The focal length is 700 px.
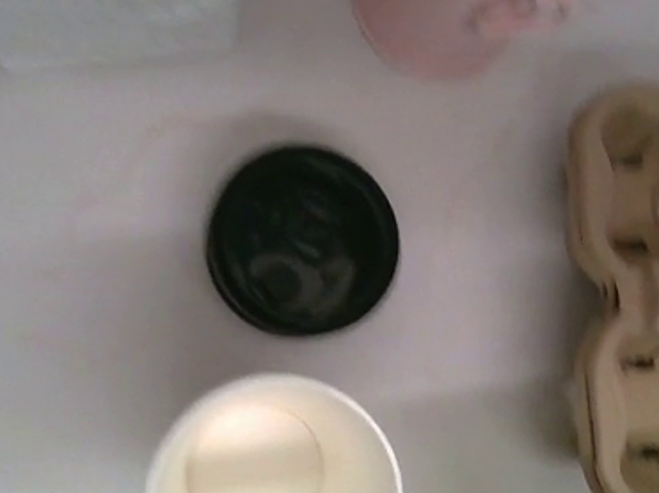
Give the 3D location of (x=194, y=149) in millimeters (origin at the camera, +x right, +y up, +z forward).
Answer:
(-67, 48, 354)

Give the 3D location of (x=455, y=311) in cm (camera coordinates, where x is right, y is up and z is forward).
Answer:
(6.6, -3.4, 36.5)

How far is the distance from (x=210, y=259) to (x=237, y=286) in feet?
0.05

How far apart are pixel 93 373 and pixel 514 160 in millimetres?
245

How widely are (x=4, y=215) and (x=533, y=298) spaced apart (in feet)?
0.89

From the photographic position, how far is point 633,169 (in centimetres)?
38.0

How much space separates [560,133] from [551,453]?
0.18 meters

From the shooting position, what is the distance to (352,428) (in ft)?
0.84

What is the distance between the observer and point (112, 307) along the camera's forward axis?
13.10 inches

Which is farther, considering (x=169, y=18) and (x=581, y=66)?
(x=581, y=66)

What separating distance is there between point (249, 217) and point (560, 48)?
213mm

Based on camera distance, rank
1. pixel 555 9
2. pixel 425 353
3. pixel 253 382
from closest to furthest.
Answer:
1. pixel 253 382
2. pixel 555 9
3. pixel 425 353

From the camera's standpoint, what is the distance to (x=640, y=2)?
1.380 ft

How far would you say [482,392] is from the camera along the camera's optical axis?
360mm

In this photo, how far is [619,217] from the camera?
0.38 m

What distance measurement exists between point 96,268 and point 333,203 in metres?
0.12

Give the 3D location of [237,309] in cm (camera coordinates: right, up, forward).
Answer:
(-4.0, -2.8, 30.4)

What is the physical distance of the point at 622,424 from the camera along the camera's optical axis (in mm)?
311

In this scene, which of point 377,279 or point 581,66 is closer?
point 377,279

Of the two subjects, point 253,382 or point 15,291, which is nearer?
point 253,382

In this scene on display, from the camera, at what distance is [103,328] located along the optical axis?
0.33 metres

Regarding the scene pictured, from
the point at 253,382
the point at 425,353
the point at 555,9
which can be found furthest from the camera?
the point at 425,353

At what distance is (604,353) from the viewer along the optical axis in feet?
1.03
